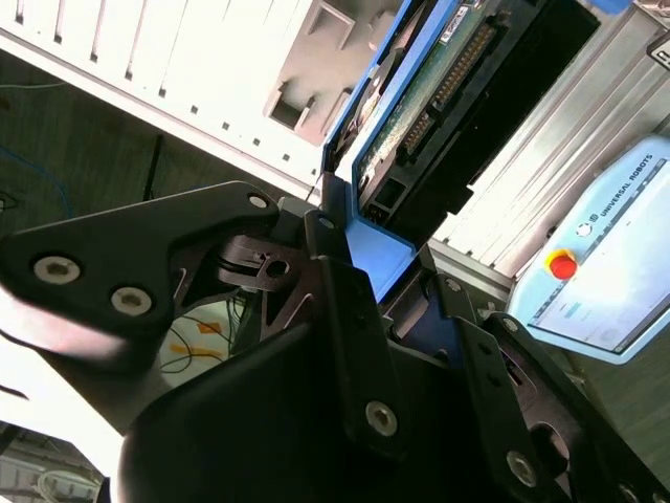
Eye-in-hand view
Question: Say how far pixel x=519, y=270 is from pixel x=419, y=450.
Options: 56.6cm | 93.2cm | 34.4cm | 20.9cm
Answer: 56.6cm

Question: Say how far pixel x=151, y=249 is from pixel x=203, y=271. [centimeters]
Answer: 2.5cm

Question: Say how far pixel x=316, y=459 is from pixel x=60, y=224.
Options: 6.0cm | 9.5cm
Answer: 6.0cm

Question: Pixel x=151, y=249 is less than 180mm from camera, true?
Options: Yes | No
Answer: Yes

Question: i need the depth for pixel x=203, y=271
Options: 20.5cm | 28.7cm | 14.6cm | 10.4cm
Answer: 10.4cm

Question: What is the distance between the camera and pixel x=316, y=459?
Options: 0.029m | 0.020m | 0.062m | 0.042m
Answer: 0.062m

